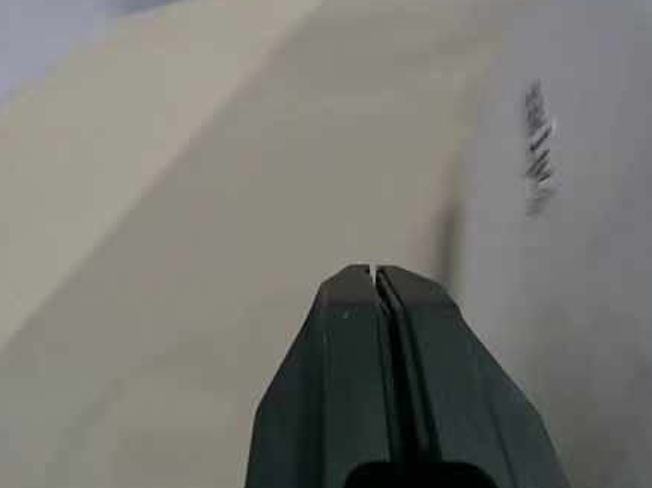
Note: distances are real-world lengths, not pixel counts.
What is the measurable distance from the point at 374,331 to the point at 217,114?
36.7cm

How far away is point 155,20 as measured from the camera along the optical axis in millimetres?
798

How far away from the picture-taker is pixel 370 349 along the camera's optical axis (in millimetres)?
69

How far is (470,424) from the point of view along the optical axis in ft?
0.205

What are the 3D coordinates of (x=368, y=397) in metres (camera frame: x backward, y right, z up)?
(-0.063, 0.005, -0.016)

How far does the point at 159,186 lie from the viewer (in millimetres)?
350

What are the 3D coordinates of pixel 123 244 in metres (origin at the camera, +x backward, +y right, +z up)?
(-0.312, -0.106, 0.000)

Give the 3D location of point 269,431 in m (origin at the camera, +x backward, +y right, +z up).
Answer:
(-0.065, -0.006, -0.021)

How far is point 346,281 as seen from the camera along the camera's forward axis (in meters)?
0.086

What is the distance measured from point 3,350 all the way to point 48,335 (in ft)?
0.080

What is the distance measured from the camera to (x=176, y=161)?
37.3 cm

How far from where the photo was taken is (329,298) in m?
0.078

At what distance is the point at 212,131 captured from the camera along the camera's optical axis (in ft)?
1.287

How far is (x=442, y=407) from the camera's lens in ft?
0.207
